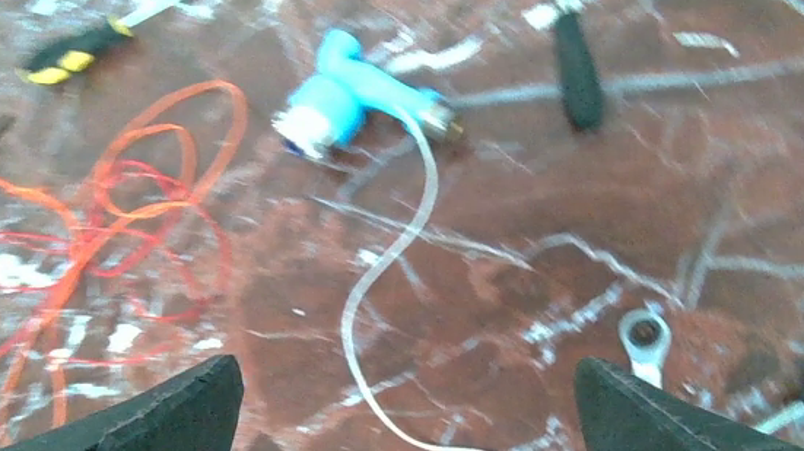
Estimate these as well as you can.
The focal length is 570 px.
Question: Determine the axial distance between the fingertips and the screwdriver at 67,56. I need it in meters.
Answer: 0.325

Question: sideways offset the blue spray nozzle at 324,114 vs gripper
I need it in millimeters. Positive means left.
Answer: 43

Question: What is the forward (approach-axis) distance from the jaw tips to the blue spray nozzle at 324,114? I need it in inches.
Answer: 8.0

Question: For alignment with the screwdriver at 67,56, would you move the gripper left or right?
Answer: left

